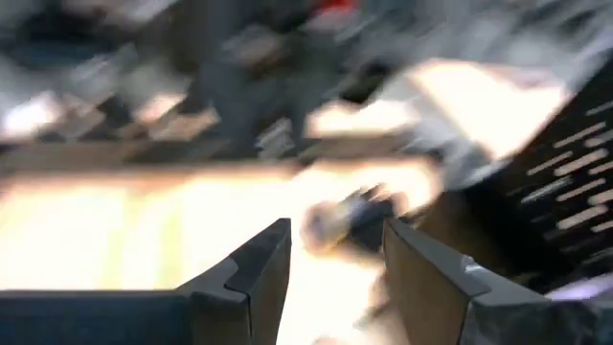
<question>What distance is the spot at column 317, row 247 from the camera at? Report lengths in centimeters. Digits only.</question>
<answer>44.6</answer>
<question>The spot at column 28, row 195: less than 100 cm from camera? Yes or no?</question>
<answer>yes</answer>
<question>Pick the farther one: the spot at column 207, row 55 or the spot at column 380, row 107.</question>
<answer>spot at column 380, row 107</answer>
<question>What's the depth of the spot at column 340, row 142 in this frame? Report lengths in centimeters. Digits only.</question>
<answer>61.5</answer>
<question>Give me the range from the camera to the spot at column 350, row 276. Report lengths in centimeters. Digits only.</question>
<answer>42.5</answer>
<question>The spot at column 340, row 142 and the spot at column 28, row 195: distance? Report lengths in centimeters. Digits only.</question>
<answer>49.1</answer>
